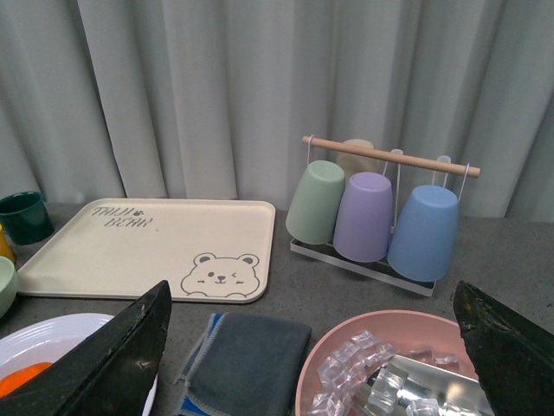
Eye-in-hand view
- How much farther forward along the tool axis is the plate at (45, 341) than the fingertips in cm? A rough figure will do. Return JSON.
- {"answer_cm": 19}
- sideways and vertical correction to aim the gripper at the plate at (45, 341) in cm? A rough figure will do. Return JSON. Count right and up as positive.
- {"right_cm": -28, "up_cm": -26}
